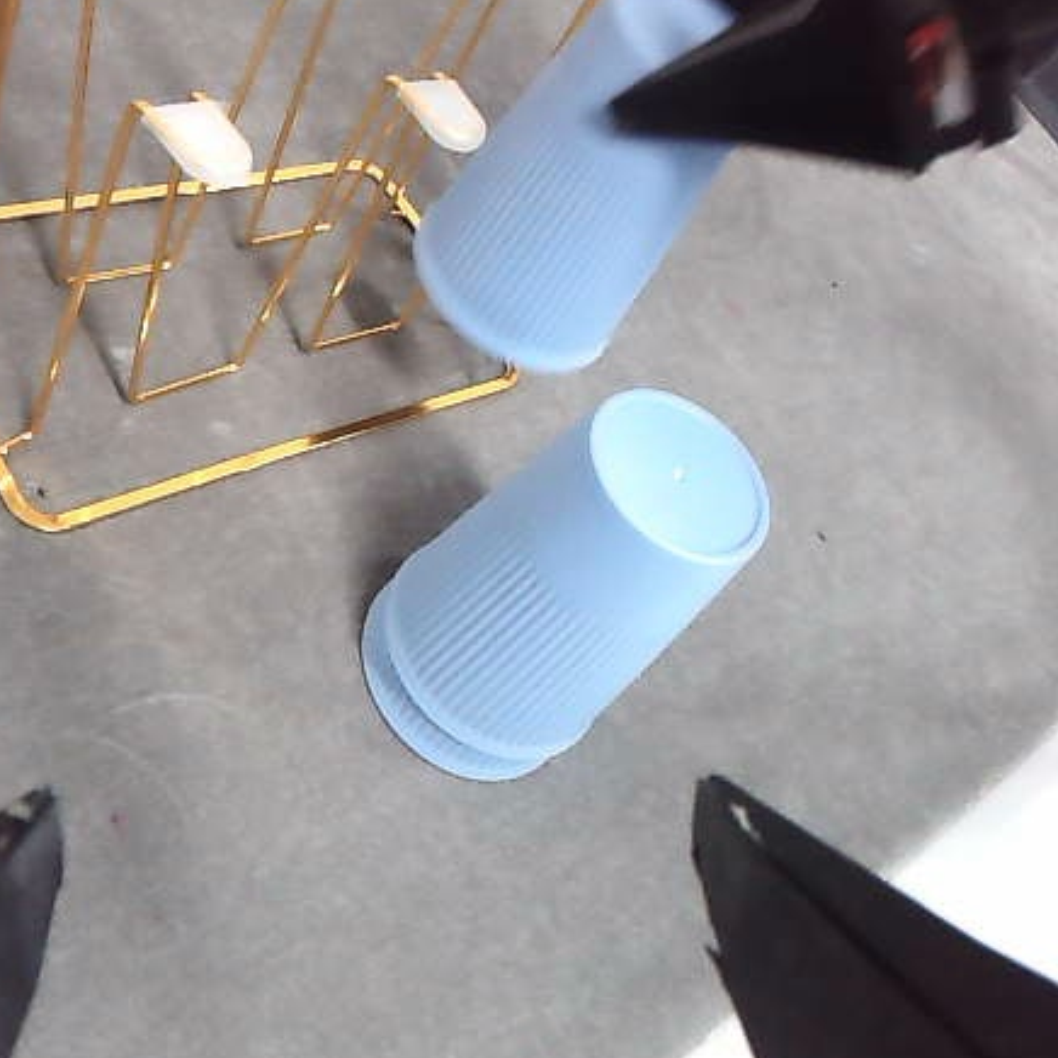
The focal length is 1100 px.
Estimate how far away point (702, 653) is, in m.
0.444
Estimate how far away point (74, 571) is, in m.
0.351
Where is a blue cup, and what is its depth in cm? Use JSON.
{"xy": [520, 622], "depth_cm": 31.3}
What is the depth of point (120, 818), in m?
0.320
